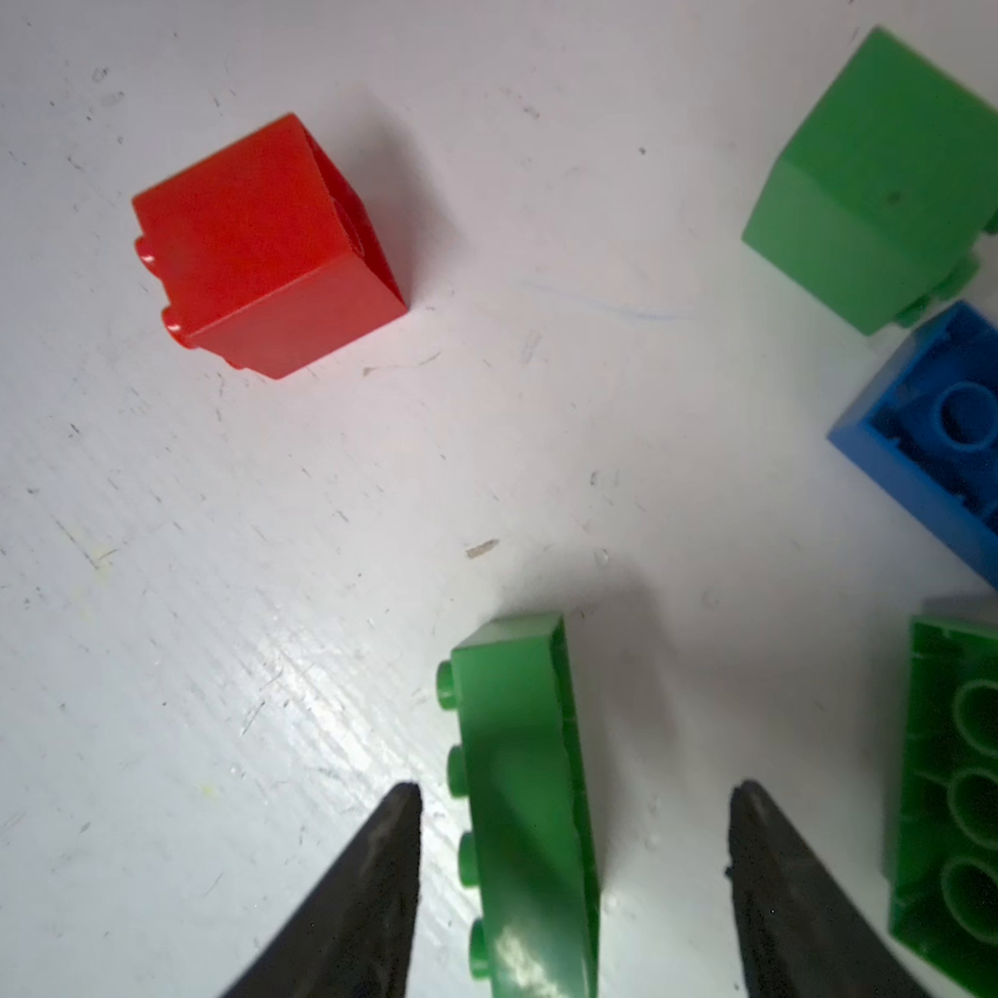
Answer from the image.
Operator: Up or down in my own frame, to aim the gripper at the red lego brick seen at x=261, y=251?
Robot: Up.
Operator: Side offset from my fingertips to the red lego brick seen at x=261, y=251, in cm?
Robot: Left: 6.4 centimeters.
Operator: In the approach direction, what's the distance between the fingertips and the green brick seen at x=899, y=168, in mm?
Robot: 59 millimeters.
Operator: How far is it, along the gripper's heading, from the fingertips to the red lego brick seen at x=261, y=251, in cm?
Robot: 5.8 centimeters.
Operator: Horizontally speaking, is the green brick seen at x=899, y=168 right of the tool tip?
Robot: Yes.
